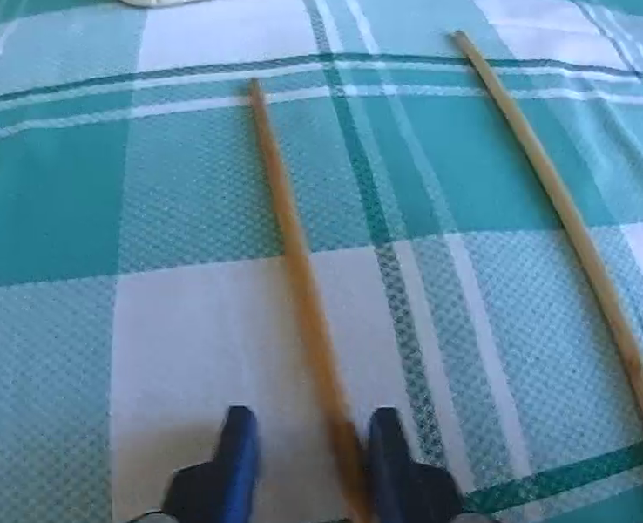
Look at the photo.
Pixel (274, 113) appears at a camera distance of 7.5 in.
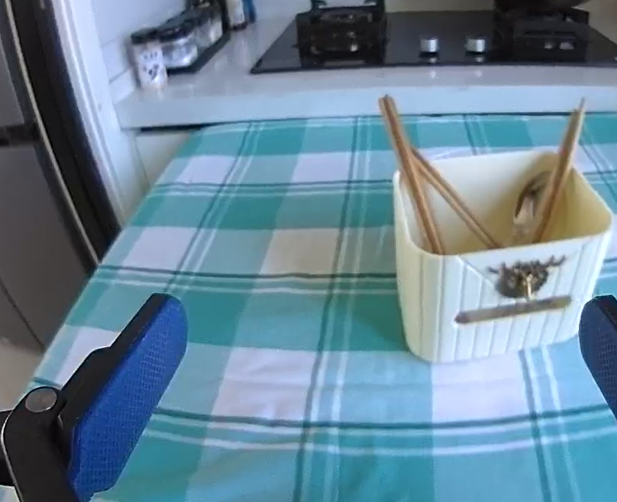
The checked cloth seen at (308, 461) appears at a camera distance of 13.1 in.
